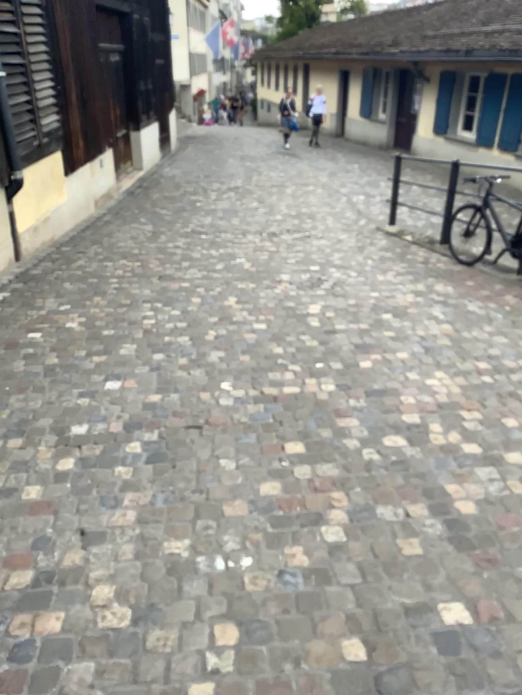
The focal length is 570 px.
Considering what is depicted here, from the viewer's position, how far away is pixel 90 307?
4617mm

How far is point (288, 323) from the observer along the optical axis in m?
4.32

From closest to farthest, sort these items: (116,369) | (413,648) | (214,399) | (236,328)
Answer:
(413,648) < (214,399) < (116,369) < (236,328)

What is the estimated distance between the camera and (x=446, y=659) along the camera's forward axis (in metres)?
1.63

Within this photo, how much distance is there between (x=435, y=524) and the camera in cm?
218

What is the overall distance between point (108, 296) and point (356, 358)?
227cm

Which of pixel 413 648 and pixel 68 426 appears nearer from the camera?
pixel 413 648

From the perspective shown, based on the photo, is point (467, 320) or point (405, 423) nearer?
point (405, 423)

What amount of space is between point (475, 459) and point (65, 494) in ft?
5.93

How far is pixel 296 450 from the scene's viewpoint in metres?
2.69

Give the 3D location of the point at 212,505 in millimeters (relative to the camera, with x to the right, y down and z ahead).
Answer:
(-193, 667, 2312)

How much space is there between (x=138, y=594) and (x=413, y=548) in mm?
970

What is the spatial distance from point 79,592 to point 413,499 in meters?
1.31

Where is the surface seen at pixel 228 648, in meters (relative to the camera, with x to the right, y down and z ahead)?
(-0.09, 0.90, 1.67)

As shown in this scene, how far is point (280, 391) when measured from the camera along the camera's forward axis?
3.29 m

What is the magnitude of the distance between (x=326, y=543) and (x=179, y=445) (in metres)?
0.93

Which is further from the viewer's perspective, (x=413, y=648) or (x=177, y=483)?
(x=177, y=483)

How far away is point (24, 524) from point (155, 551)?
55cm

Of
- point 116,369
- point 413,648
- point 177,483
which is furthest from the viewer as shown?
point 116,369

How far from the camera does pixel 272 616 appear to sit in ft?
5.85

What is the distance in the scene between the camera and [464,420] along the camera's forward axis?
9.66ft

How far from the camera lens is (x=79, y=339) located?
4.01m

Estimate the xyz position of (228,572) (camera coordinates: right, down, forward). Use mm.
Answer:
(-108, 796, 1955)
